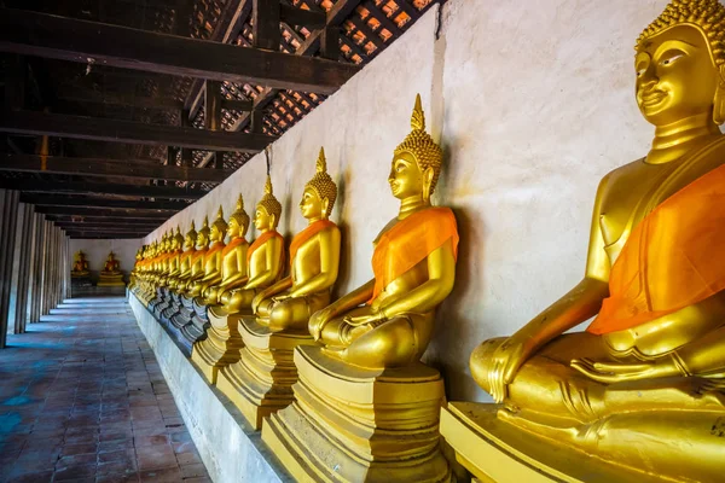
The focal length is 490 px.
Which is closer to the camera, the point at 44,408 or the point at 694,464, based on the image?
the point at 694,464

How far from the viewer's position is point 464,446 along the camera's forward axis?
3.70 feet

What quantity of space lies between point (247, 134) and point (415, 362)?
4041 mm

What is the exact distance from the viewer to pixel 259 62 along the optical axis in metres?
3.27

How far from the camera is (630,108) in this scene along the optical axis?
1325 millimetres

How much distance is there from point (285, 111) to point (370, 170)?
3806 millimetres

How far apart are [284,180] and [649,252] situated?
3.39m

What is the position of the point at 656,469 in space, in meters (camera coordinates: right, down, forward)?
(0.50, 0.39, 0.83)

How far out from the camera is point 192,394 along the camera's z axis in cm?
371

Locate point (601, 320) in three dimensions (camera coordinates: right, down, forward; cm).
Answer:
(54, 18, 111)

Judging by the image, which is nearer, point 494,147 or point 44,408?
point 494,147

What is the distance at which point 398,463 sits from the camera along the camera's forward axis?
5.07 feet

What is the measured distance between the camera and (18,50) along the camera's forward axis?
9.36ft

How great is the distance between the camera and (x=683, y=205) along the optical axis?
3.23ft

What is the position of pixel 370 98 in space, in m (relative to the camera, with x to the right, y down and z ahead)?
(0.04, -0.81, 2.75)

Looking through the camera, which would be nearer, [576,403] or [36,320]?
[576,403]

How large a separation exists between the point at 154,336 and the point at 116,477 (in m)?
4.52

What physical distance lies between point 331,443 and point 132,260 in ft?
84.1

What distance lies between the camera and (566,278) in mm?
1472

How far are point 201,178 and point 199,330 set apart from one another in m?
2.92

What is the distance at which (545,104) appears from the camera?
160cm

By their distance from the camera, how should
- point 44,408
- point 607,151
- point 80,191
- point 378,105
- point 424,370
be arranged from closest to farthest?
point 607,151, point 424,370, point 378,105, point 44,408, point 80,191

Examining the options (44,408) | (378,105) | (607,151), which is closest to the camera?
(607,151)
